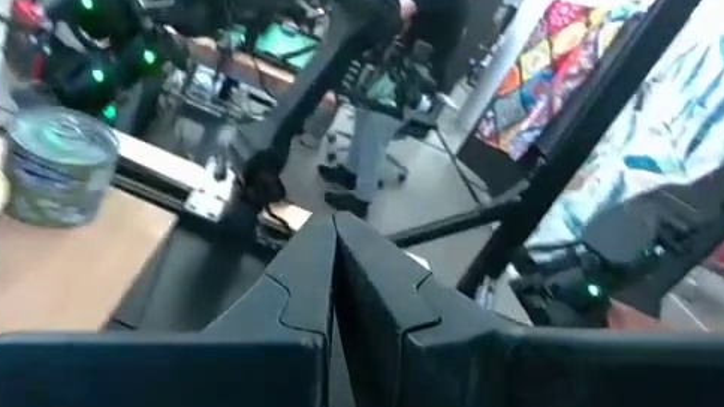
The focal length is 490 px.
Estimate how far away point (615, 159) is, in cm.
289.1
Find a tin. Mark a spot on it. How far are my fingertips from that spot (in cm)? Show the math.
Where the fingertips would meet: at (336, 237), depth ≈ 11.0 cm
Tin: at (65, 145), depth ≈ 37.3 cm
Forward = object depth - fingertip depth = 37.3 - 11.0 = 26.3 cm
Right of the fingertips ≈ -18.5 cm
Down from the fingertips ≈ -2.4 cm
Distance = sqrt(forward^2 + right^2 + down^2) = sqrt(26.3^2 + (-18.5)^2 + (-2.4)^2) = 32.2 cm
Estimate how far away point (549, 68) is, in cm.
398.0
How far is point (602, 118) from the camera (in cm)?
61.7
